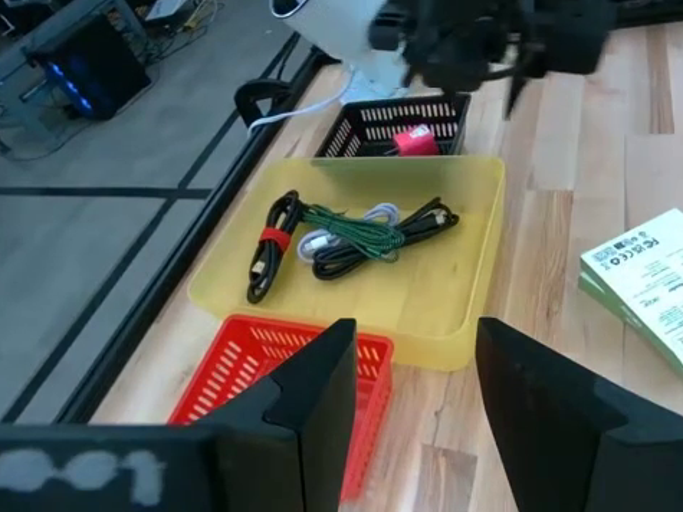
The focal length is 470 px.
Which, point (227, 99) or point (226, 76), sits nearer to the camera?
point (227, 99)

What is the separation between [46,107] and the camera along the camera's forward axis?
3.06 meters

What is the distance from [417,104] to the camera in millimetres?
525

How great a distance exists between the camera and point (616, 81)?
1.670ft

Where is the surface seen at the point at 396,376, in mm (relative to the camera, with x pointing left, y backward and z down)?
(-44, -372, 97)

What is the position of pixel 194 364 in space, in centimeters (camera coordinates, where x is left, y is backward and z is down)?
(13.7, -44.9, 10.2)

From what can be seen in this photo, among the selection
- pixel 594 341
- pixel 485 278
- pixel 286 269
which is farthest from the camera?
pixel 286 269

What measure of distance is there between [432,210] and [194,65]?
3233mm

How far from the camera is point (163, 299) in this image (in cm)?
51.7

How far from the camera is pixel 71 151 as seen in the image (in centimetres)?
294.8

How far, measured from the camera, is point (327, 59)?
76.5 cm

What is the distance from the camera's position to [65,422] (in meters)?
0.43

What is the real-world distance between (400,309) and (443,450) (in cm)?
12.7

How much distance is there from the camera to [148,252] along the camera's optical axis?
2.02 m

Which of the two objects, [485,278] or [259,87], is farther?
[259,87]

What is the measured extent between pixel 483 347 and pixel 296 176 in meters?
0.43

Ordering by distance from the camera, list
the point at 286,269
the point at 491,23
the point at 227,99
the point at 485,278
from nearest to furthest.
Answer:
the point at 491,23, the point at 485,278, the point at 286,269, the point at 227,99

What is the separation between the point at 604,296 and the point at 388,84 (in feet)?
1.34

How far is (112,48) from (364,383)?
3.31m

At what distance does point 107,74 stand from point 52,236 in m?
1.21

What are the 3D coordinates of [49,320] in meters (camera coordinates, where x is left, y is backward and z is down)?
(1.166, -1.949, 0.257)

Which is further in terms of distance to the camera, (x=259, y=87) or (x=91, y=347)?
(x=91, y=347)

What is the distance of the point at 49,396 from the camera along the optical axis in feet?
5.49
